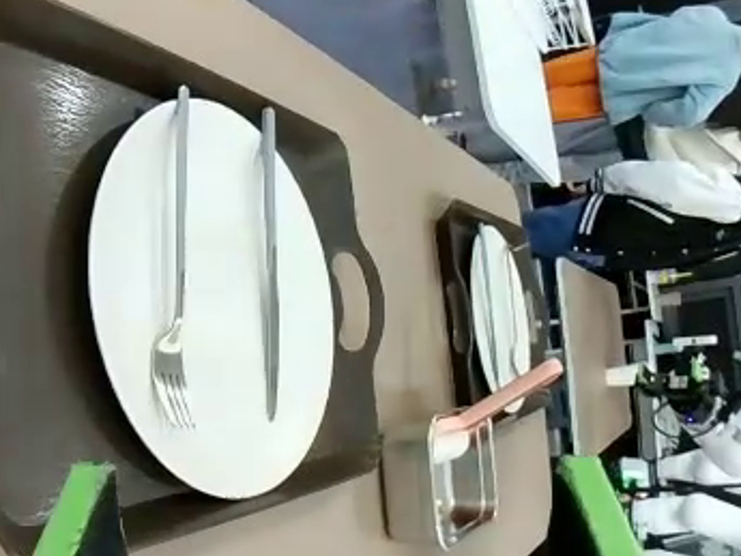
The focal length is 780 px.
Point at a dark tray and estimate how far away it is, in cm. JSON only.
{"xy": [63, 80], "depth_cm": 41.9}
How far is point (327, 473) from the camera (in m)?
0.593
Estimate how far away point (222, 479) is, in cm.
46.4
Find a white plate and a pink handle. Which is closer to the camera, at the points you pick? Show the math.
White plate: at (239, 454), depth ≈ 48.8 cm
Pink handle: at (546, 374), depth ≈ 71.2 cm
Depths: 48.8 < 71.2
Closer to the camera: white plate
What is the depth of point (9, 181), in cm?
37.6
